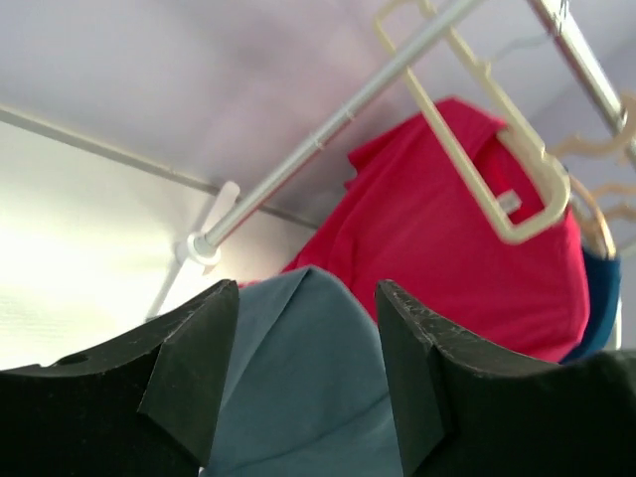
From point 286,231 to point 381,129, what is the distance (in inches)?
10.31

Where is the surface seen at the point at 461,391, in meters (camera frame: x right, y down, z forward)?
(0.022, 0.023, 0.060)

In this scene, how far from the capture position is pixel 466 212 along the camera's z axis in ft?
1.71

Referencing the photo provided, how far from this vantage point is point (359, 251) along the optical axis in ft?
2.17

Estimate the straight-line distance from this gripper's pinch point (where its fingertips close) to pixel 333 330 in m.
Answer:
0.08

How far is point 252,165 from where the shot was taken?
0.69 metres

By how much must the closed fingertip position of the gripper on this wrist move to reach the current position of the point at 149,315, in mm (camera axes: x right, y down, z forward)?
(-195, 67, 304)

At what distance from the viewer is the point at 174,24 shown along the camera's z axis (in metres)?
0.47

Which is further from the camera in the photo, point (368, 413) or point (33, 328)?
point (33, 328)

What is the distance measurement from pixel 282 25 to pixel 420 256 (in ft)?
1.21

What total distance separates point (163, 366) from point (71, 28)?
0.52 m

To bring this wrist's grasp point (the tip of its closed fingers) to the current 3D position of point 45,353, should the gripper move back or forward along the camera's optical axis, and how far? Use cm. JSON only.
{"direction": "forward", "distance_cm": 20.6}

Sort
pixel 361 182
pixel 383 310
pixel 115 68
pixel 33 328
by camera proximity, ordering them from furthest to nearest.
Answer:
pixel 361 182 → pixel 115 68 → pixel 33 328 → pixel 383 310

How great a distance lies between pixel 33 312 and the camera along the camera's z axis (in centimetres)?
36.9

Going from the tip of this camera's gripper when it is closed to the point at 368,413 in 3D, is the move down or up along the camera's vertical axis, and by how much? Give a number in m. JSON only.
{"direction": "down", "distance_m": 0.079}

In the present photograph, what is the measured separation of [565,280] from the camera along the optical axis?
41.2 centimetres

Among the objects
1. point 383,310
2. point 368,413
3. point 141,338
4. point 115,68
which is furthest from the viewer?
point 115,68

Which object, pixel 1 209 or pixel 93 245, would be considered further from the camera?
pixel 93 245

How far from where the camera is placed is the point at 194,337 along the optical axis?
99 millimetres

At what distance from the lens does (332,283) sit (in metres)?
0.22

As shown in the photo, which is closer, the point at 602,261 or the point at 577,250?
the point at 577,250

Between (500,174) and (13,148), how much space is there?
0.61 meters

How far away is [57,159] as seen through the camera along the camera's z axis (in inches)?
19.17

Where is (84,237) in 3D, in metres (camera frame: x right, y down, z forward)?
(-0.277, -0.008, 0.453)

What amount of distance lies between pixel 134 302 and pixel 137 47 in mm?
314

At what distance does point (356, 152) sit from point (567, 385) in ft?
2.31

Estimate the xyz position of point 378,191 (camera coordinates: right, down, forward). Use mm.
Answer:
(95, -88, 647)
